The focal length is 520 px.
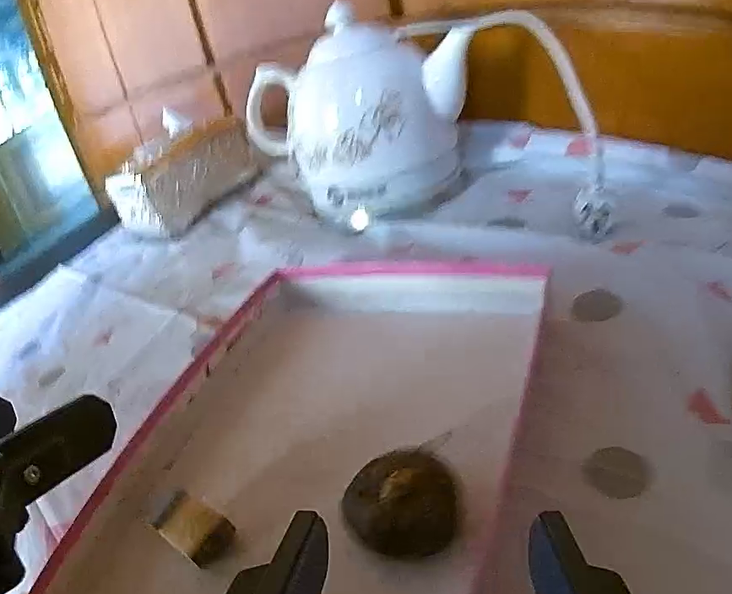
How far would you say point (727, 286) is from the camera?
0.868 ft

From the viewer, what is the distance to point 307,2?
583 mm

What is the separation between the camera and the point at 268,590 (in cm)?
8.0

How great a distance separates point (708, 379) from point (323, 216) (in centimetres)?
35.8

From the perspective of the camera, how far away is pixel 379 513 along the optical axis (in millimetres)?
181

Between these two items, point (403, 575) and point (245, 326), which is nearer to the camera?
point (403, 575)

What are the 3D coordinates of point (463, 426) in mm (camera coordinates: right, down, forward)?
(45, 60, 234)

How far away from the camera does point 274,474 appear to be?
239 mm

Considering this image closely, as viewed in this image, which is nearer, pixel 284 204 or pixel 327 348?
pixel 327 348

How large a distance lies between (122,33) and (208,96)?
0.308 m

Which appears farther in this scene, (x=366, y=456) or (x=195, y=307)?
(x=195, y=307)

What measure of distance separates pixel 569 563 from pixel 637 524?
0.388ft

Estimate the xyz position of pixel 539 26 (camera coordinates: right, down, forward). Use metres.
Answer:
(0.129, -0.223, 0.362)

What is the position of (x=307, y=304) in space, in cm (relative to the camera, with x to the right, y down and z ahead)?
(-4.0, 0.4, 35.6)

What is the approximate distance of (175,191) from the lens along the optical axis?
0.584 meters

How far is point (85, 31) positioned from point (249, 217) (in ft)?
2.866

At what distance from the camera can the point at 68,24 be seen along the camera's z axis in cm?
99.5

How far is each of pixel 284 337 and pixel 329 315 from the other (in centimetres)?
3.3

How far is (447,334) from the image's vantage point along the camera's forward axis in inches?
11.50

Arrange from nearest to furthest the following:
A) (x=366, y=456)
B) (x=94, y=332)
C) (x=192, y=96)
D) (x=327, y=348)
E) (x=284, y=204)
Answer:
(x=366, y=456) → (x=327, y=348) → (x=94, y=332) → (x=284, y=204) → (x=192, y=96)

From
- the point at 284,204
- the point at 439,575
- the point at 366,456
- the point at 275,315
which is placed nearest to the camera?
the point at 439,575

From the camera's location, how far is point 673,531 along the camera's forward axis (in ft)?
0.528

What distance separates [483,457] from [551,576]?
0.133 metres
